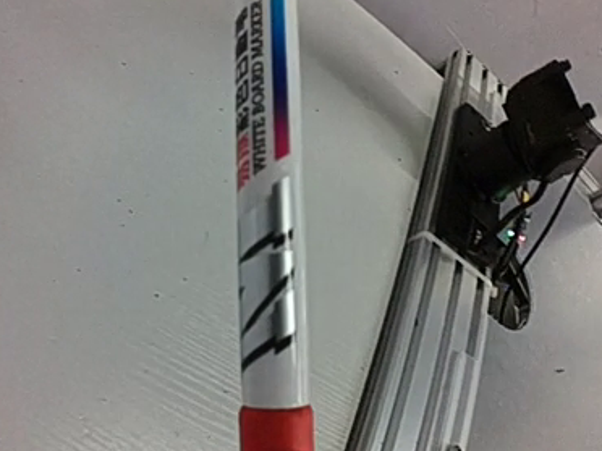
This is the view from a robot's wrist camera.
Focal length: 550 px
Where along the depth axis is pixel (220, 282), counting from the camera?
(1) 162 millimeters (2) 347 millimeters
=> (2)
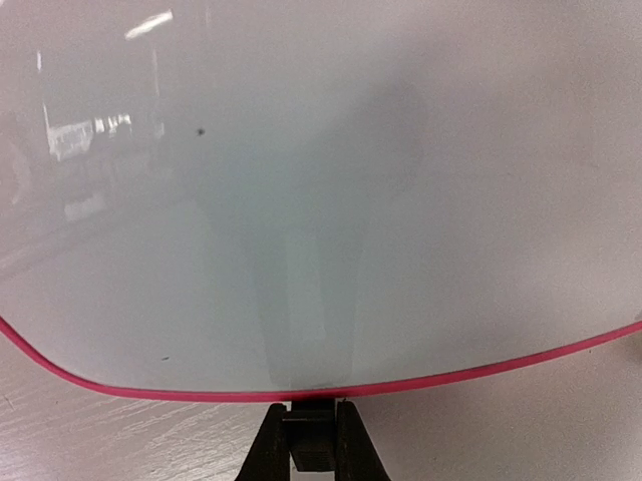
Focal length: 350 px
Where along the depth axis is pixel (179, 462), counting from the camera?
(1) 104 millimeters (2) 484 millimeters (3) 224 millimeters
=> (1)
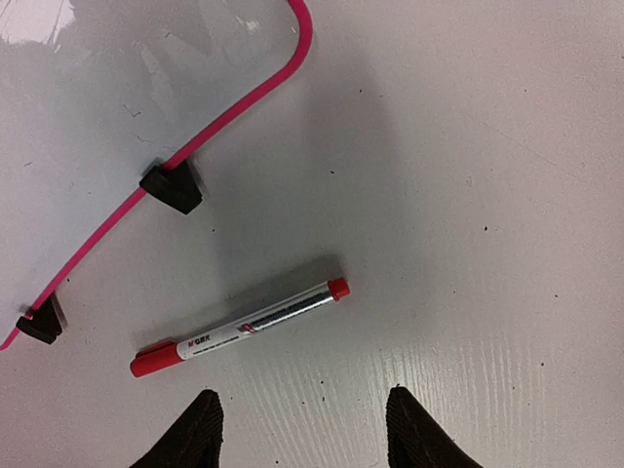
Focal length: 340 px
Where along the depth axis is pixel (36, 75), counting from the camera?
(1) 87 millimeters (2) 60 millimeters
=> (1)
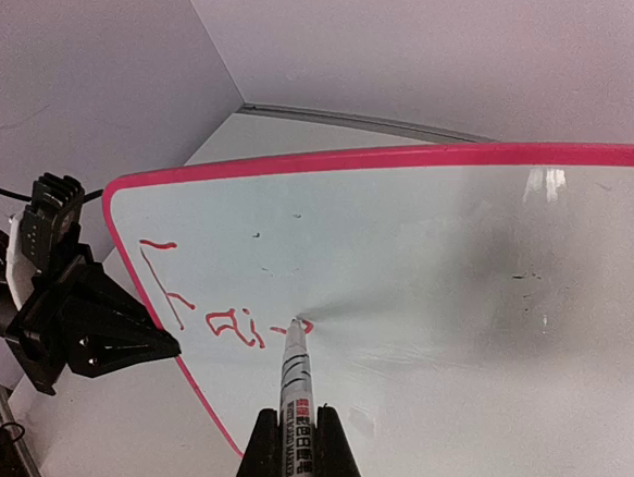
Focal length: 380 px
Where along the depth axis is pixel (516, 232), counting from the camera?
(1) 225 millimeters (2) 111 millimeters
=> (2)
